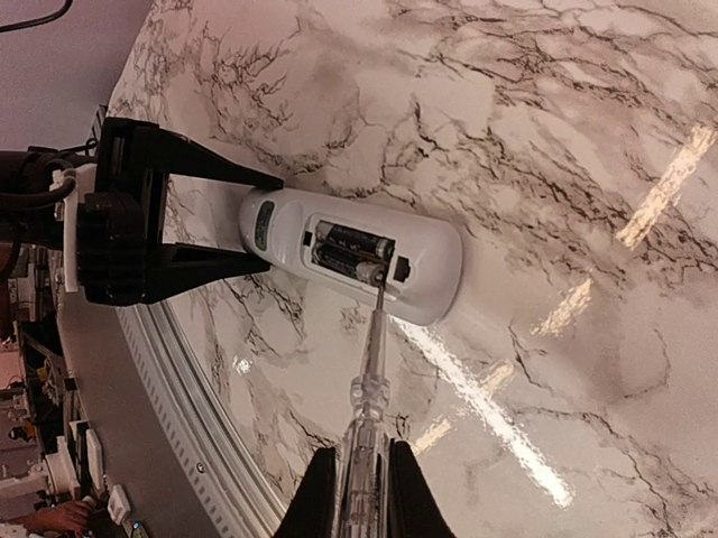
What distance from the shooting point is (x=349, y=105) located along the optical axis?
0.200 metres

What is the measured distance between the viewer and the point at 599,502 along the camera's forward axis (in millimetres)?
117

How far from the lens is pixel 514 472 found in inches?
5.61

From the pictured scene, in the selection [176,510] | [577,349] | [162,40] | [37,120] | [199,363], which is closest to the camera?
[577,349]

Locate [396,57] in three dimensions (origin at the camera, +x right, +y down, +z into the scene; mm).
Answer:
(24, -109, 181)

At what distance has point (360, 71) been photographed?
0.196 m

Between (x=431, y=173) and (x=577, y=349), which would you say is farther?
(x=431, y=173)

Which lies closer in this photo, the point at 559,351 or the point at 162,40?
the point at 559,351

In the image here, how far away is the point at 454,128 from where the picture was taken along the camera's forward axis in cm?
16.3

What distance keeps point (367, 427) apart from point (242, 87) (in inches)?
10.20

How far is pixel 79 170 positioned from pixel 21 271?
128.1cm

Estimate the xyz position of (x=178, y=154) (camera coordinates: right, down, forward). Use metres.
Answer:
(-0.086, -0.056, 0.176)

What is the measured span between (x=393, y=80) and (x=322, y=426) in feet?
0.638

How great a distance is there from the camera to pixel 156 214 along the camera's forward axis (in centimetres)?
21.2

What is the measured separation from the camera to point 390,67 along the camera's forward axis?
183 millimetres

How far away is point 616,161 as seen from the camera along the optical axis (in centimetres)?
12.0

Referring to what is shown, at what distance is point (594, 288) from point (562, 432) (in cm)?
5.9

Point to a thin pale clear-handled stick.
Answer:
(369, 391)
